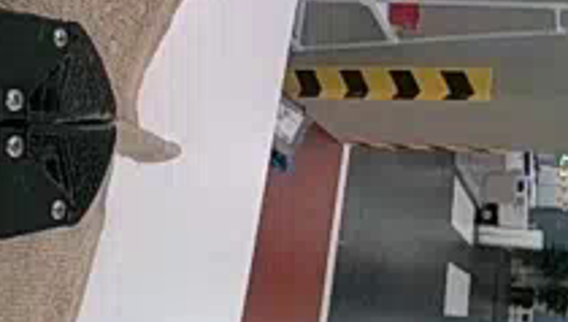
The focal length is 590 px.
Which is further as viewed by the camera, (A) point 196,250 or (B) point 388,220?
(B) point 388,220

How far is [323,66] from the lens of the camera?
86.91 inches

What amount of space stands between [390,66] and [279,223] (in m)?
0.848

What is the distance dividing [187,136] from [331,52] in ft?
6.265

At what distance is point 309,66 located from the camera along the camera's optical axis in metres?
2.231

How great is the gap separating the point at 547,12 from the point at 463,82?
36.5 cm

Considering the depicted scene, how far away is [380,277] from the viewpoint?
3.955m

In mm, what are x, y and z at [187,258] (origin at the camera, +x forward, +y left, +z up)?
(357, 56, -57)

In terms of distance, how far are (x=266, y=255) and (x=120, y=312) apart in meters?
2.177

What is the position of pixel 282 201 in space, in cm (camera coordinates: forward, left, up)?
(253.5, 0.2, -17.0)

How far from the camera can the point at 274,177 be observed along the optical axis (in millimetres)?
2442

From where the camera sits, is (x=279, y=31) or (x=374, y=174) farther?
(x=374, y=174)

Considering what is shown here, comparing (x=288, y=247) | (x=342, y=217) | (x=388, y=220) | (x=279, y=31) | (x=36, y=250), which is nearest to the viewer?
(x=36, y=250)

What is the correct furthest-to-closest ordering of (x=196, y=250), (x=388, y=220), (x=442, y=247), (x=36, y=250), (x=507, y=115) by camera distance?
(x=442, y=247) > (x=388, y=220) > (x=507, y=115) > (x=196, y=250) > (x=36, y=250)

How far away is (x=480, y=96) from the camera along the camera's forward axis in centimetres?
198.2

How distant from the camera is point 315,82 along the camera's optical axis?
2.242m

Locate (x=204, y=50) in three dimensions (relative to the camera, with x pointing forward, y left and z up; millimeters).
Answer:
(353, 48, 67)

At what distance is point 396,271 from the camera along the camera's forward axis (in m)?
4.345

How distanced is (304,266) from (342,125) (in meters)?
0.701

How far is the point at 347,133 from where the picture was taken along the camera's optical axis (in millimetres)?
2740

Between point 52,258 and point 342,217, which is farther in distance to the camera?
point 342,217

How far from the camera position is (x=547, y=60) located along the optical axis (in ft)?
6.179

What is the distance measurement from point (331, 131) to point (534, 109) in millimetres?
953
